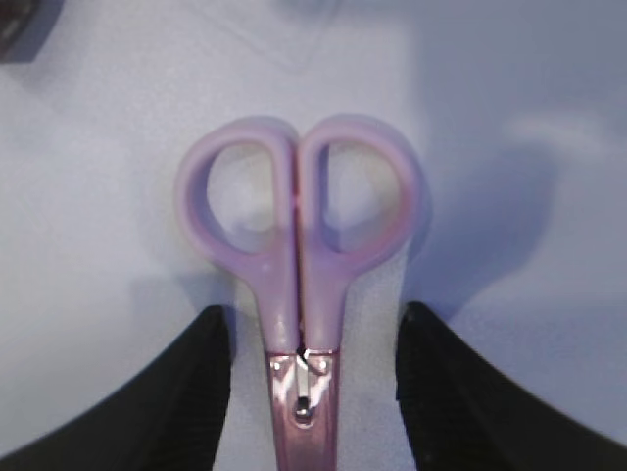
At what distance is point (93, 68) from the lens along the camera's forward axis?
10.2cm

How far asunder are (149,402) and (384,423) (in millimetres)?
73

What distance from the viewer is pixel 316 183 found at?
4.18 inches

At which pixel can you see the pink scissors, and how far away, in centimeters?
[299, 245], 11.0 centimeters

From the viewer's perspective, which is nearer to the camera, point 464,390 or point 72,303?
point 464,390

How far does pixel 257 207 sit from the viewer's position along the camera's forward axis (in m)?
0.110

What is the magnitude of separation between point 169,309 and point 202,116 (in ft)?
0.160

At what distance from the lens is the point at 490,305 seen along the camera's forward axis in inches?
4.60

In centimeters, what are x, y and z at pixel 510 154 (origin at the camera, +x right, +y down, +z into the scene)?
(4.2, -1.4, 10.5)

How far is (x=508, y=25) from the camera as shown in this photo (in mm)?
97

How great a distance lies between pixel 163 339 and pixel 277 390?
0.032 m

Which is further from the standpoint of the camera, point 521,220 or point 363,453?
point 363,453

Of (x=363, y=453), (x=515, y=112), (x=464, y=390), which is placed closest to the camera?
(x=464, y=390)

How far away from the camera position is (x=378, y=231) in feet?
0.366

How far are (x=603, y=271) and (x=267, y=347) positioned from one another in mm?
81

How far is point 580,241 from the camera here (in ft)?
0.365

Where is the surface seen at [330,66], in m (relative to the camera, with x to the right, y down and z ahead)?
(0.003, -0.031, 0.100)

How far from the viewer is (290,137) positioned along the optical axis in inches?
4.14
